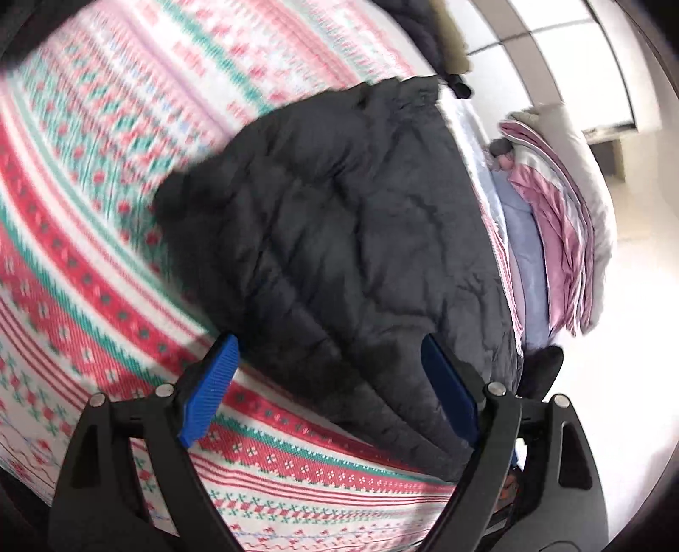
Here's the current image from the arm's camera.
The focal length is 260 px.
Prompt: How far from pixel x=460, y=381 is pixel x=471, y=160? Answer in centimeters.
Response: As the crow flies, pixel x=471, y=160 to pixel x=460, y=381 is 64.3 cm.

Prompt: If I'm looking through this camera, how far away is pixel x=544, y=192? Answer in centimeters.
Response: The range from the camera to pixel x=544, y=192 is 52.0 cm.

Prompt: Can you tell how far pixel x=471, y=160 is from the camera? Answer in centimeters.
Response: The distance from the camera to pixel x=471, y=160 is 54.3 cm.

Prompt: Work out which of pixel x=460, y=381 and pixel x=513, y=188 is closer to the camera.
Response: Between pixel x=460, y=381 and pixel x=513, y=188, the one that comes first in depth is pixel x=460, y=381.

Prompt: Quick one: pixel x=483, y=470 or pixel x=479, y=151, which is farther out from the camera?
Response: Between pixel x=479, y=151 and pixel x=483, y=470, the more distant from the lens is pixel x=479, y=151.

